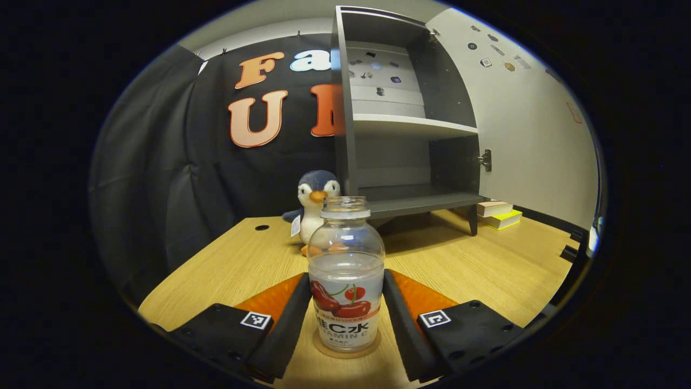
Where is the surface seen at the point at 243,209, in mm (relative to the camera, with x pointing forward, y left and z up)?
(779, 514, -75)

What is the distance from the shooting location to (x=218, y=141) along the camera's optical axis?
2.263ft

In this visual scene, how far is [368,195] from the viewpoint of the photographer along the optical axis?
0.475 meters

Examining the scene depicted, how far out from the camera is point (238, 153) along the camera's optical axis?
715 millimetres

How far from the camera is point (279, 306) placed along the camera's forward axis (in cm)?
8.5

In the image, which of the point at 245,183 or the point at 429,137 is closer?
the point at 429,137

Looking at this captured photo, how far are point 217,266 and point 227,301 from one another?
0.157 m

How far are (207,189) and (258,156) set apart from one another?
1.199ft

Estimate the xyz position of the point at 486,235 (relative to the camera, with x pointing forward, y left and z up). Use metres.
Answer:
(0.389, -0.441, -0.137)

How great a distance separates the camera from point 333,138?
739 mm

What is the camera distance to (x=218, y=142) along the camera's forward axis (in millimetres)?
691

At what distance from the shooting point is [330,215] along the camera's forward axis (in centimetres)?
12.4

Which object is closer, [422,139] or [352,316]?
[352,316]

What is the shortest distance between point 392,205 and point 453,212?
0.450 metres

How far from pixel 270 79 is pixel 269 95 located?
0.136m

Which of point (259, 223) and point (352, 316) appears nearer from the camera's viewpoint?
point (352, 316)

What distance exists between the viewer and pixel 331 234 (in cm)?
12.2

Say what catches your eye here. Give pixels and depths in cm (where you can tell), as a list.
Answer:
- dark grey cabinet [402,129]: 37.9 cm
- clear bottle [345,270]
- round tan coaster [375,343]
- plush penguin [315,202]: 38.6 cm
- table [486,265]
